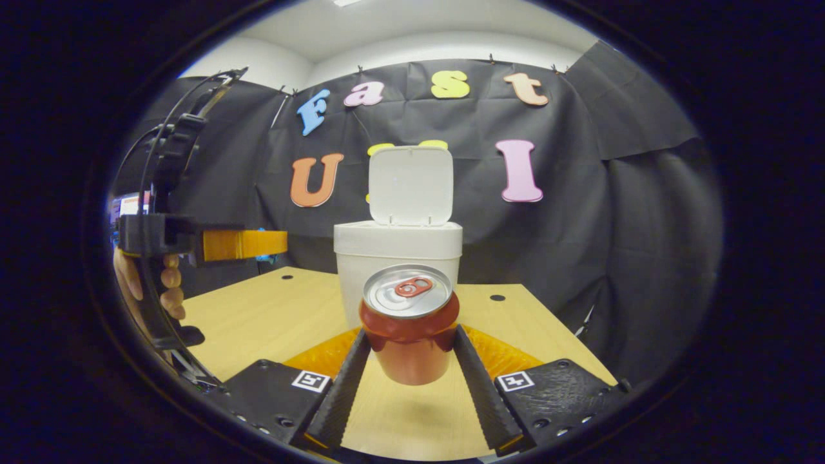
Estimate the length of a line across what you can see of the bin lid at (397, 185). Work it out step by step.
Physical span ≈ 19.1 cm
Edges: (368, 185), (452, 185)
Apparent span = 452 - 368 = 84 px
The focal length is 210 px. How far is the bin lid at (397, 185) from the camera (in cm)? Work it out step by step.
Distance from the camera = focal length · physical span / apparent span = 210 · 19.1 / 84 = 47.8 cm
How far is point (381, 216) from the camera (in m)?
0.478
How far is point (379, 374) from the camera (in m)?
0.306
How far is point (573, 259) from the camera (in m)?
0.662
